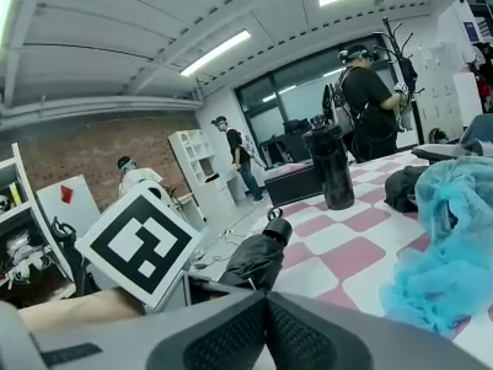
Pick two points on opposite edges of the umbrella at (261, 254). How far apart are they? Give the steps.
Physical size ≈ 5.6 cm
Endpoints: (240, 244), (281, 263)
Size in pixels = √((281 - 240)² + (263 - 244)²) = 45 px
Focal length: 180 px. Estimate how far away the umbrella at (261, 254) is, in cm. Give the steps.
Distance from the camera = focal length · physical size / size in pixels = 180 · 5.6 / 45 = 22.4 cm
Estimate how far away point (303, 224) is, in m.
0.420
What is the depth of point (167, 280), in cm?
11.0
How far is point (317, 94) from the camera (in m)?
3.680
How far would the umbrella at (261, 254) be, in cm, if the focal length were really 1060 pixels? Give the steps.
Distance from the camera = focal length · physical size / size in pixels = 1060 · 5.6 / 45 = 131.9 cm
